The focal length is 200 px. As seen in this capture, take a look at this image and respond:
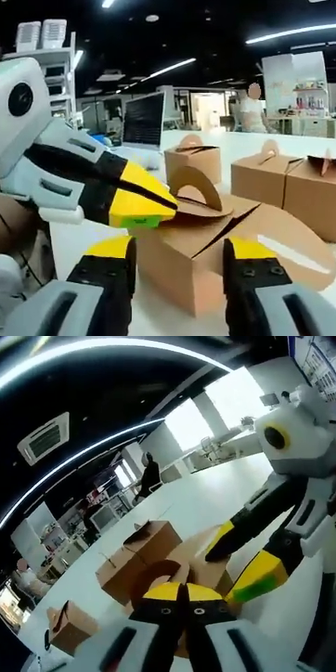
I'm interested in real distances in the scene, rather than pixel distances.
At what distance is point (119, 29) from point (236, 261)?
398.9 cm

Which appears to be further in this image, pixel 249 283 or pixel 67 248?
pixel 67 248

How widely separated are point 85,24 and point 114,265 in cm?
380.5

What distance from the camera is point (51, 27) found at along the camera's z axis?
1.54 m

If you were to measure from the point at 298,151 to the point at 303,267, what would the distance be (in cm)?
66.4

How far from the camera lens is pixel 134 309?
151 mm

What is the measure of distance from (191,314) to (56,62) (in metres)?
2.79

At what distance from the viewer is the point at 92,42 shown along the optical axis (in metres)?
3.27

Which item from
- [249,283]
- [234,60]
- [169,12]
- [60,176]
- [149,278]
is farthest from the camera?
[234,60]

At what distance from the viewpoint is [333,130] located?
2.33 m

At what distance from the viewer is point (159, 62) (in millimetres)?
4713

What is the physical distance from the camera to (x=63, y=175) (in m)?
0.13

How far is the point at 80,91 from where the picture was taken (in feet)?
17.50

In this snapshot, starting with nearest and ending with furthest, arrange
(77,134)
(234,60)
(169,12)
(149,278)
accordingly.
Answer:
(77,134) < (149,278) < (169,12) < (234,60)

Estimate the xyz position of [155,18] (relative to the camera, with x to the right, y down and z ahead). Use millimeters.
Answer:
(-259, -2542, 2638)

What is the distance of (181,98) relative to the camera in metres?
5.15

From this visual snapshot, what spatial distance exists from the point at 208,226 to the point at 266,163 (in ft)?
0.58

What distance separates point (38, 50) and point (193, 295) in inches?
94.87

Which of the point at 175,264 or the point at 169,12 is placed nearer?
the point at 175,264

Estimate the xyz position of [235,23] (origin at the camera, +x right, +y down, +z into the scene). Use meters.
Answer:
(1.223, -2.647, 2.718)

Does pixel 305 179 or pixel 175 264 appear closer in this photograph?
pixel 175 264

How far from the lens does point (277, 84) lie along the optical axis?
4091 millimetres

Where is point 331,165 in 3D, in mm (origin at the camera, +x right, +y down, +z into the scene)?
(224, 4, 199)
